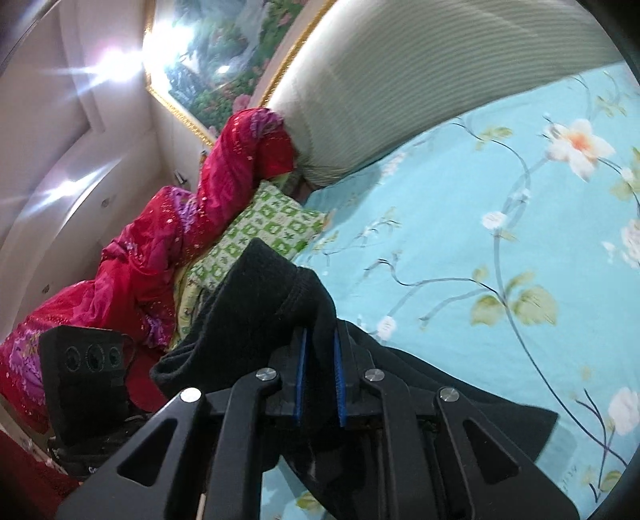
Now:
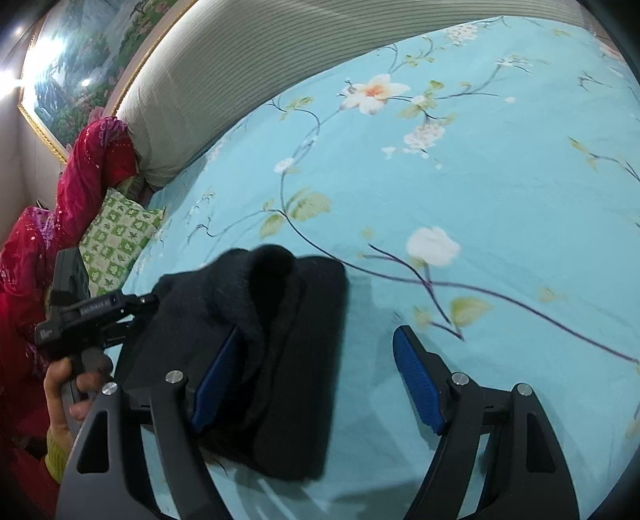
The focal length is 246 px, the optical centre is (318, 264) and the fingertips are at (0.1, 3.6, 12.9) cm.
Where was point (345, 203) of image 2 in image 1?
[572, 319]
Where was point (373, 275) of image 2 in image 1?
[576, 424]
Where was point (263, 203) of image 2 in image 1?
[472, 269]
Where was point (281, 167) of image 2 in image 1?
[491, 222]
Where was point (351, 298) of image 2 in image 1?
[551, 437]
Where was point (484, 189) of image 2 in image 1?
out of view
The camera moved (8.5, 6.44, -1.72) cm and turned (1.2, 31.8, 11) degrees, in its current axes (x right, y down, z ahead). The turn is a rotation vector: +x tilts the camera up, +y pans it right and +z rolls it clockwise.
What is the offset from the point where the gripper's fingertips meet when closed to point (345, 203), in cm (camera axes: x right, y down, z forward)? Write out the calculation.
In image 1: (572, 319)
Lens distortion: significant, but it mostly cancels in the depth
With the camera's turn undone = (572, 319) rotated by (-1.2, -31.8, -11) degrees = (385, 283)
Disparity in y = 283 - 203 = 80 px
Pixels from centre = 283 - 264 = 19 px
Depth = (focal length · move down - pixels from centre · move ahead) / disparity = (246 · 6.44 - 19 · (-1.72)) / 80 = (1584.24 - (-32.68)) / 80 = 1616.92 / 80 = 20.2 cm
Right of the camera = (x - centre x) · depth / focal length = (345 - 318) · 20.2 / 246 = 2.2 cm
Down from the camera = (y - centre y) · depth / focal length = (203 - 264) · 20.2 / 246 = -5.0 cm
From the fingertips = (right, down, depth) - fingertips = (2.2, -5.0, 20.2) - (0.1, 3.6, 12.9) = (2.1, -8.6, 7.3) cm
Would closing now pinch that exact spot? no
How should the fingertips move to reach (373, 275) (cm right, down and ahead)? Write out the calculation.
In image 1: (576, 424)
Lens distortion: too large to triangulate
Depth ≈ 14.8 cm
Right of the camera = (x - centre x) · depth / focal length = (373 - 318) · 14.8 / 246 = 3.3 cm
Down from the camera = (y - centre y) · depth / focal length = (275 - 264) · 14.8 / 246 = 0.7 cm
From the fingertips = (right, down, depth) - fingertips = (3.3, 0.7, 14.8) - (0.1, 3.6, 12.9) = (3.2, -2.9, 1.9) cm
Would closing now pinch that exact spot? no
